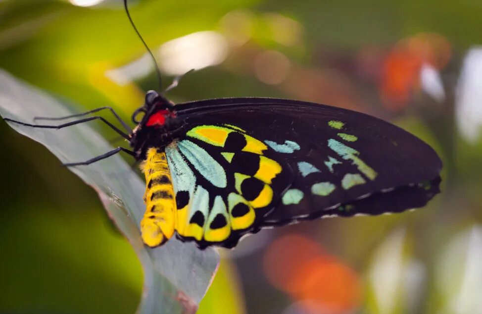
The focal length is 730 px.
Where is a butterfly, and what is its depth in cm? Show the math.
Pixel: (267, 165)
Endpoints: (12, 120), (439, 165)
Size in the image = sqrt((439 - 12)^2 + (165 - 120)^2) = 429 px
Physical size ≈ 11.0 cm
Depth = focal length * physical size / size in the image = 730 * 11.0 / 429 = 18.7 cm
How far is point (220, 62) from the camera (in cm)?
25.3
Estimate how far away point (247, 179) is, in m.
0.196
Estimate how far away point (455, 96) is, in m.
0.266
